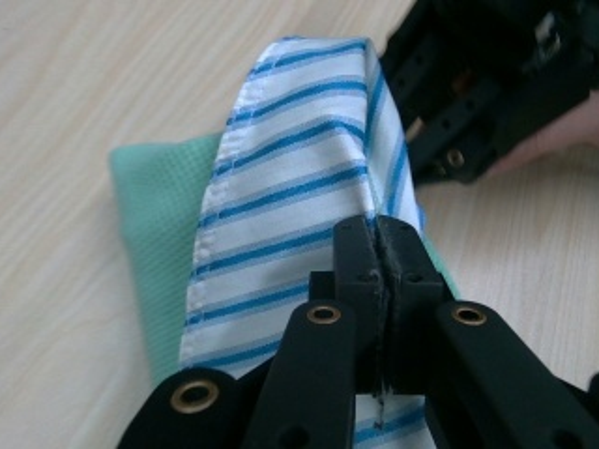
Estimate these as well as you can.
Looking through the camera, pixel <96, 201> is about 20.0 cm away.
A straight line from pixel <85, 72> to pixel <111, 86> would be 1.8 cm long.
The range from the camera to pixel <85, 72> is 23.6 cm.
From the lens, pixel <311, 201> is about 10.3 cm away.
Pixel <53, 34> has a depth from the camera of 24.6 cm.
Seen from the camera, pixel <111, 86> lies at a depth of 23.3 cm.
